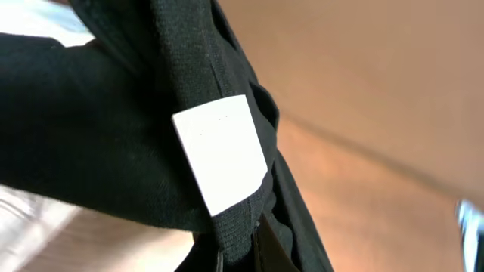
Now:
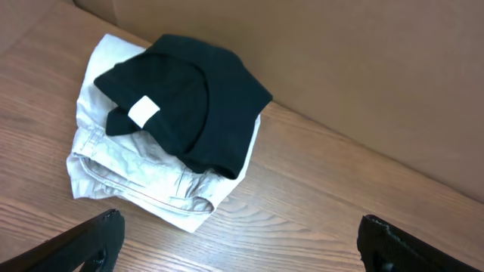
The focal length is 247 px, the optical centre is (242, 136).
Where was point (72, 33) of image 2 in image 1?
out of view
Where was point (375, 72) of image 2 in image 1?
[315, 26]
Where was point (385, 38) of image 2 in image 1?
out of view
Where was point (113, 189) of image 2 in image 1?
out of view
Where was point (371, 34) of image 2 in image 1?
out of view
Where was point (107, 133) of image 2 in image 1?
out of view
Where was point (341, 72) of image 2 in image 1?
[265, 25]
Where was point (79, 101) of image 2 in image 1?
out of view
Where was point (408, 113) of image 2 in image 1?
[366, 95]
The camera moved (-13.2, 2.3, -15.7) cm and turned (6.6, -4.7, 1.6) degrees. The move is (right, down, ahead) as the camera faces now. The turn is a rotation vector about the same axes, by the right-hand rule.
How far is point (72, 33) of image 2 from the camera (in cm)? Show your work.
In image 1: out of view, so can't triangulate
Depth ≈ 48.9 cm
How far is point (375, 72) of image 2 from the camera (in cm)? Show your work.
In image 1: (315, 26)
Lens distortion: small
Corrected for the turn = (315, 26) rotated by (-6.6, 4.7, -1.6) degrees = (331, 54)
Shift in x = 331 - 375 = -44 px
Pixels from centre = 331 - 242 = 89 px
Depth = (focal length * move right - pixels from centre * move ahead) / shift = (247 * (-13.2) - 89 * (-15.7)) / (-44) = (-3260.4 - (-1397.3)) / (-44) = -1863.1 / (-44) = 42.3 cm
